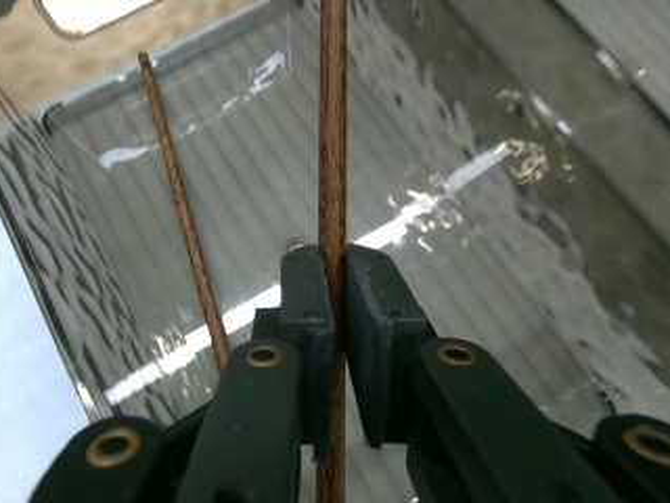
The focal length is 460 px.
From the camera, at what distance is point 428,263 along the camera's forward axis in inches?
7.94

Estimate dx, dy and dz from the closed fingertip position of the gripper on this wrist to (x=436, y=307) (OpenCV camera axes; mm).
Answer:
(43, 16, 82)

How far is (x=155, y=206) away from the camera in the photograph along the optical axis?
204 mm

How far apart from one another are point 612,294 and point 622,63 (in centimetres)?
14.4

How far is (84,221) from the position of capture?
0.646ft

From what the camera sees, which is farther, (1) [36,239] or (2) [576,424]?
(2) [576,424]

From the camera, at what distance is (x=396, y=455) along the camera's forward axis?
0.178 meters

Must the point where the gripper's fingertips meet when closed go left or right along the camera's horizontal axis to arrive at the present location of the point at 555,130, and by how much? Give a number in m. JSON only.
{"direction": "right", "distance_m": 0.067}

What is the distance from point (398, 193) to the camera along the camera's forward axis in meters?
0.210

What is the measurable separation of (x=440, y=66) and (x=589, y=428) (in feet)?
0.493

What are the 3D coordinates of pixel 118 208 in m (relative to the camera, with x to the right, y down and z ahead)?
(-0.101, -0.020, 0.203)

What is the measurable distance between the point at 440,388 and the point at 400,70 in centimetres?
16.3

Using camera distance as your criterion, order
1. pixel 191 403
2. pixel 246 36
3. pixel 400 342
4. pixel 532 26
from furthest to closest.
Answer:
1. pixel 246 36
2. pixel 191 403
3. pixel 532 26
4. pixel 400 342

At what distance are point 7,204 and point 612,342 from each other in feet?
0.678

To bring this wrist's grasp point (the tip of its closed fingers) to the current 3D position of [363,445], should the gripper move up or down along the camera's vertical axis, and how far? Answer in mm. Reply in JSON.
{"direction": "down", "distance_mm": 68}

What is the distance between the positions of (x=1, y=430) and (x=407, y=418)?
0.184 meters

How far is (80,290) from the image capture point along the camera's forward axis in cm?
14.5

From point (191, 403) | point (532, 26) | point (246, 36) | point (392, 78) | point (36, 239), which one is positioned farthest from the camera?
point (246, 36)

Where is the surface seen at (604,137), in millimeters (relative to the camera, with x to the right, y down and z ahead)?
(80, -34, 142)

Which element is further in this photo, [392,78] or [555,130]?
[392,78]

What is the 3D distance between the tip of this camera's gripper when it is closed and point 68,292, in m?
0.084

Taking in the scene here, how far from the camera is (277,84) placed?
0.226 m

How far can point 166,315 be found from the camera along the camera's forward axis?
0.189 m

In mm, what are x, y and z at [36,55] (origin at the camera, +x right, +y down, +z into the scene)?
(-134, -88, 192)

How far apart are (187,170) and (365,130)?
87 millimetres

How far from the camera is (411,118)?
0.208 metres
